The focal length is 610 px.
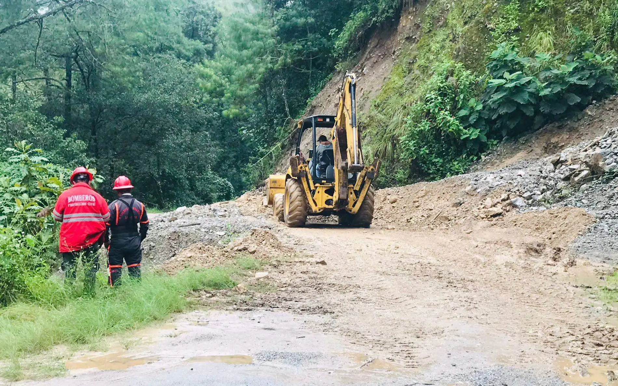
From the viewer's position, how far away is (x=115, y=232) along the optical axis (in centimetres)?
766

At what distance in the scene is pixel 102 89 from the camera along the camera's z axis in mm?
29750

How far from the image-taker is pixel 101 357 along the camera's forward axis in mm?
5238

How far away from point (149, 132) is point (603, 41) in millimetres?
21681

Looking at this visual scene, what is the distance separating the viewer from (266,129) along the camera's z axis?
30797mm

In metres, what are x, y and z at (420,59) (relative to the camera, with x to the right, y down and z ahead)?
(3.86, -4.65, 21.14)

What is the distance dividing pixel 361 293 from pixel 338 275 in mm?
1035

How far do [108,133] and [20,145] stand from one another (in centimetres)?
2146

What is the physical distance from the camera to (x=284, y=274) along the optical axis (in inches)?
342

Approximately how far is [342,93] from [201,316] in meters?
7.98

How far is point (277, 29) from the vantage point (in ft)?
94.5

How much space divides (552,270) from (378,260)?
2555 mm

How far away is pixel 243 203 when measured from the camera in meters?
20.9

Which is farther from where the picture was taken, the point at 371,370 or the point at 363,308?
the point at 363,308

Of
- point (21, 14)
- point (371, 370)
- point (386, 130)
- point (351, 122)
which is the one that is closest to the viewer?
point (371, 370)

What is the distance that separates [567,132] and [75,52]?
73.2ft

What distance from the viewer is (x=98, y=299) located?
6.94m

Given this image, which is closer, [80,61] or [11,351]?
[11,351]

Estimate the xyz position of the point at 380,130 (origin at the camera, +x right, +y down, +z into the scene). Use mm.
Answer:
(2332, -2045, 19859)

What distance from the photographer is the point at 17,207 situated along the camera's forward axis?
348 inches

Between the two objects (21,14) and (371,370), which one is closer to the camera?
(371,370)

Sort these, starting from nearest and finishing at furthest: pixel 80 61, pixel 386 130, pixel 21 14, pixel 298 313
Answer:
pixel 298 313, pixel 386 130, pixel 21 14, pixel 80 61

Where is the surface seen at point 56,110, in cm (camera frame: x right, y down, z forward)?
(-1230, -401, 2958)
